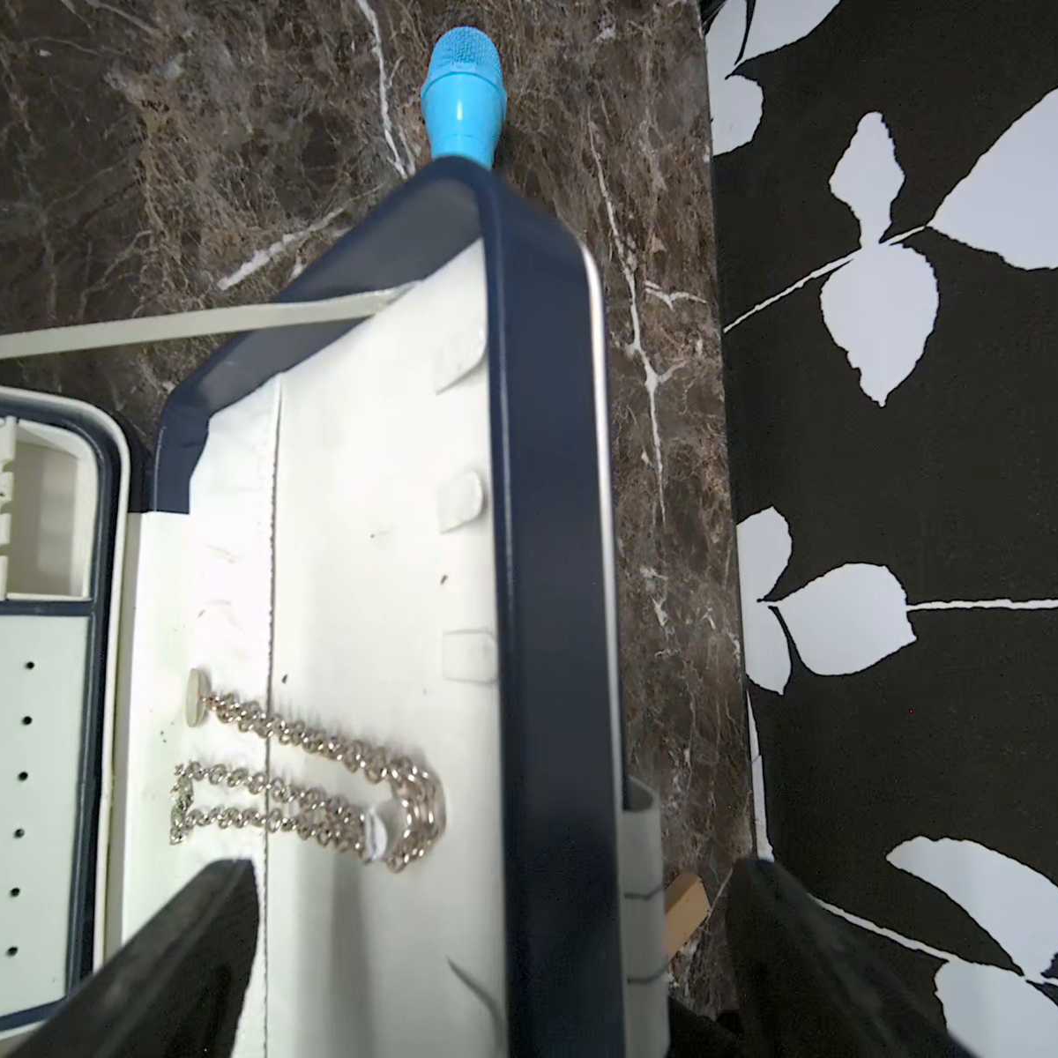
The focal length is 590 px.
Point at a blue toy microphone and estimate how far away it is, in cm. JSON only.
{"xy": [465, 97], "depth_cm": 32.7}
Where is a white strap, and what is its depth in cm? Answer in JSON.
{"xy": [283, 314], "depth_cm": 14.1}
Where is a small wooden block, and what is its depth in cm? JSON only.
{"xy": [689, 901], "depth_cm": 38.5}
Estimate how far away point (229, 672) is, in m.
0.174
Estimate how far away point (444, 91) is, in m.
0.327
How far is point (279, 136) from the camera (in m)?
0.315
